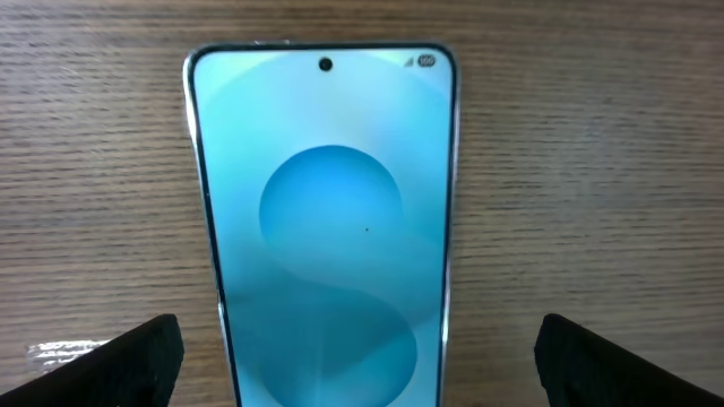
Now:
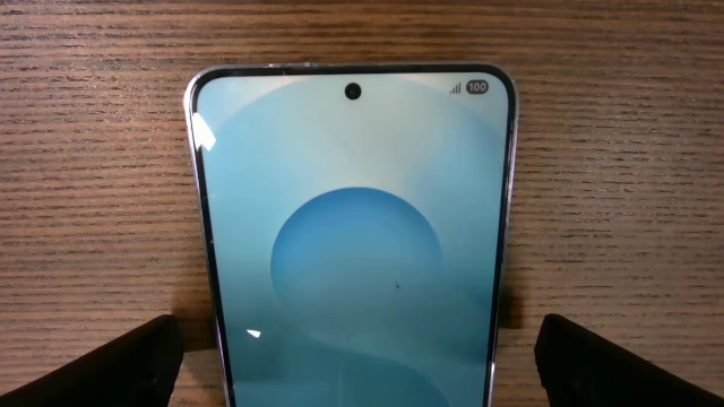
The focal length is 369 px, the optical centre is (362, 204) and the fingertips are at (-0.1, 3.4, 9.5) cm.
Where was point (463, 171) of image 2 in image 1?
[417, 131]
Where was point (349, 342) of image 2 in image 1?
[326, 278]
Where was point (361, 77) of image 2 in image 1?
[331, 52]
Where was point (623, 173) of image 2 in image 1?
[549, 134]
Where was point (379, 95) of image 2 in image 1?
[347, 68]
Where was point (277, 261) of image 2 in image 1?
[264, 210]
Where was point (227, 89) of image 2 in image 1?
[219, 63]
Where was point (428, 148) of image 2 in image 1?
[387, 112]
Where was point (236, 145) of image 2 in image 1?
[227, 109]
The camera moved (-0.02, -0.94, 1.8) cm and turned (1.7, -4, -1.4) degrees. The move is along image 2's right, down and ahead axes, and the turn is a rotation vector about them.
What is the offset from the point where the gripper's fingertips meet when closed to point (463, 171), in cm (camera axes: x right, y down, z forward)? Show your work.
In image 1: (417, 131)
Lens distortion: small
Without the rotation = (417, 131) rotated by (-1.7, 4, 1.4) degrees = (445, 143)
Disparity in y = 143 - 171 = -28 px
Pixels from centre = 143 - 204 = -61 px
Depth = (focal length * move down - pixels from centre * move ahead) / disparity = (369 * (-0.94) - (-61) * 1.8) / (-28) = (-346.86 - (-109.8)) / (-28) = -237.06 / (-28) = 8.5 cm
Right of the camera = (x - centre x) * depth / focal length = (463 - 362) * 8.5 / 369 = 2.3 cm
Down from the camera = (y - centre y) * depth / focal length = (171 - 204) * 8.5 / 369 = -0.8 cm
From the fingertips = (right, down, depth) - fingertips = (2.3, -0.8, 8.5) - (-0.1, 3.4, 9.5) = (2.4, -4.2, -1.0) cm
Would closing now pinch that exact spot? no
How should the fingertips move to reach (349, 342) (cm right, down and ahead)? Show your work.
In image 1: (326, 278)
Lens distortion: small
Without the rotation = (326, 278) rotated by (-1.7, 4, 1.4) degrees = (350, 289)
Disparity in y = 289 - 342 = -53 px
Pixels from centre = 289 - 204 = 85 px
Depth = (focal length * move down - pixels from centre * move ahead) / disparity = (369 * (-0.94) - 85 * 1.8) / (-53) = (-346.86 - 153) / (-53) = -499.86 / (-53) = 9.4 cm
Right of the camera = (x - centre x) * depth / focal length = (349 - 362) * 9.4 / 369 = -0.3 cm
Down from the camera = (y - centre y) * depth / focal length = (342 - 204) * 9.4 / 369 = 3.5 cm
From the fingertips = (right, down, depth) - fingertips = (-0.3, 3.5, 9.4) - (-0.1, 3.4, 9.5) = (-0.2, 0.1, -0.1) cm
Would closing now pinch that exact spot? yes
